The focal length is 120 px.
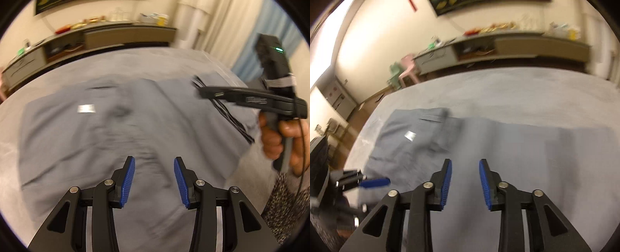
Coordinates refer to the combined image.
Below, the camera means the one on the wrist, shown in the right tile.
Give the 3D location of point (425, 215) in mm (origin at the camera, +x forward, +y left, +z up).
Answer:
(44, 19, -41)

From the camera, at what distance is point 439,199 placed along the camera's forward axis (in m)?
0.059

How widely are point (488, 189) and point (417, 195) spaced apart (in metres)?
0.043

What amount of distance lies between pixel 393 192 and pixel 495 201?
0.063 metres

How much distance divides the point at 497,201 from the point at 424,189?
4.4 cm

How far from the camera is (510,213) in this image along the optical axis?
46 mm

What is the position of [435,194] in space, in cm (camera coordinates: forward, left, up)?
(6.2, 1.7, -3.8)

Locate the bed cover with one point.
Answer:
[523, 91]

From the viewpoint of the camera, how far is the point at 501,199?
0.197 ft

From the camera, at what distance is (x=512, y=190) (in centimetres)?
6.3

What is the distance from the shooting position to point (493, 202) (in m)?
0.059

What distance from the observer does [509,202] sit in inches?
2.10

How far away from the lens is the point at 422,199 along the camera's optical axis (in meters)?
0.054

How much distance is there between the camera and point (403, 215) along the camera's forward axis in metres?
0.052

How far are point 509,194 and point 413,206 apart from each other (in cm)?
5.3
